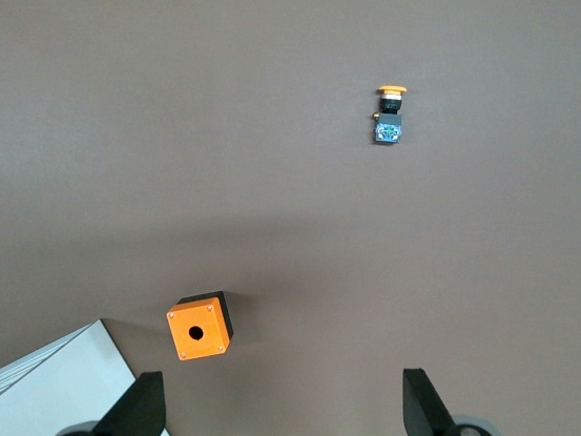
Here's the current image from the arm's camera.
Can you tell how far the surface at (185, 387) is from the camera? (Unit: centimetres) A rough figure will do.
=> Its depth is about 69 cm.
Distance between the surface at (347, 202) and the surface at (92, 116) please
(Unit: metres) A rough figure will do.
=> 0.40 m or so.
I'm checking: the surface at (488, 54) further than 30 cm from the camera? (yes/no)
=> yes
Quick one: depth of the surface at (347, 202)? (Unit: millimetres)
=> The surface at (347, 202) sits about 619 mm away.
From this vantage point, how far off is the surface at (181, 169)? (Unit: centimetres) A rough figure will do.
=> I'd estimate 63 cm.
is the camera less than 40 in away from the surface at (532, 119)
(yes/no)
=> yes
